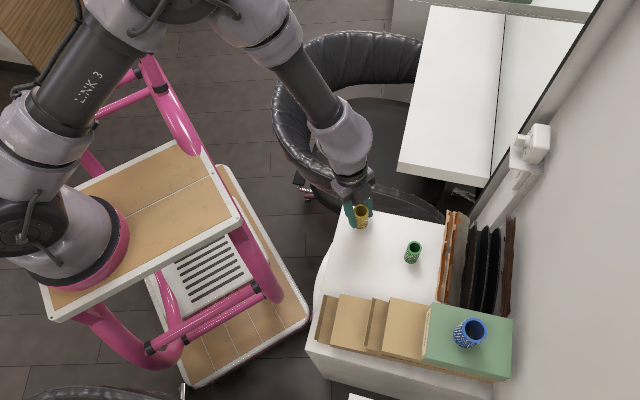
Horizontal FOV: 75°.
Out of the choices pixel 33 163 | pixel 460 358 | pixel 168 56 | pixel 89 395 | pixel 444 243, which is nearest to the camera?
pixel 33 163

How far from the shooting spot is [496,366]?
2.219 ft

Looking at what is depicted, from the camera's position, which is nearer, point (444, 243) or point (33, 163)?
point (33, 163)

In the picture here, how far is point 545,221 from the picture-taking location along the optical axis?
0.713 metres

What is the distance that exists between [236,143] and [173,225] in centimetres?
134.9

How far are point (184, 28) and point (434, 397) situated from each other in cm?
237.4

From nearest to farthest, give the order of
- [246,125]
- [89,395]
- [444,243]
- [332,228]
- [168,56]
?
[444,243] → [89,395] → [332,228] → [246,125] → [168,56]

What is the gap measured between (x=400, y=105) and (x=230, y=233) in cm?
89.0

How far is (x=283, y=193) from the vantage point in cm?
196.2

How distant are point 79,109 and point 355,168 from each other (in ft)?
1.472

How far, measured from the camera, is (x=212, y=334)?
1.503 m

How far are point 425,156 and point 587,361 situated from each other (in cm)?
61.8

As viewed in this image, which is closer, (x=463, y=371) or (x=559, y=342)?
(x=559, y=342)

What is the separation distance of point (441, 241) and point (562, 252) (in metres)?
0.322

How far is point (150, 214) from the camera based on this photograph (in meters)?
0.820

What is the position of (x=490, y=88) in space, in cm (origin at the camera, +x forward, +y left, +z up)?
(111.4, -45.4, 29.7)

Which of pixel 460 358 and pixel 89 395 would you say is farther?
pixel 89 395

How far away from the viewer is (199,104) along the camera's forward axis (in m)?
2.234

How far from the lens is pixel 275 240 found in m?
1.857

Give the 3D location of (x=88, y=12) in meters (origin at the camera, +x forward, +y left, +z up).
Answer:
(0.460, 0.254, 0.206)

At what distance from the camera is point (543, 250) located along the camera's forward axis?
0.696 meters

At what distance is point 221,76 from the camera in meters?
2.314

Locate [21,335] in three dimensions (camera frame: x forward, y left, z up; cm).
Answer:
(173.3, 123.7, -56.2)
